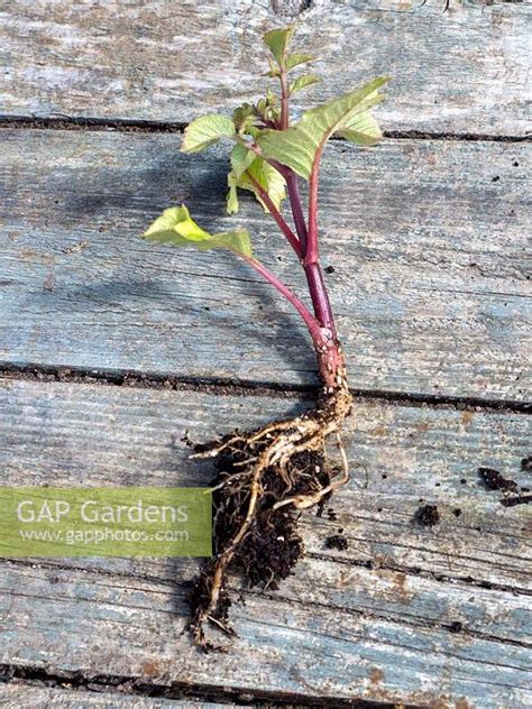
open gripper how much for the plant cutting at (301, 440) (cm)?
Probably around 8.2cm.
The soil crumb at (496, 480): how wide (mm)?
Probably around 8mm.
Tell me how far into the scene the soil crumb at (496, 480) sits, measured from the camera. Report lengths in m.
The camera is 0.480m from the soil crumb at (496, 480).
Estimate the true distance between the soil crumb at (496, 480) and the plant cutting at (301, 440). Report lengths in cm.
My estimate is 7.8cm.
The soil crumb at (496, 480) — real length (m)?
About 0.016m.
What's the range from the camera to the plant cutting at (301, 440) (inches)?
That's 18.9in.
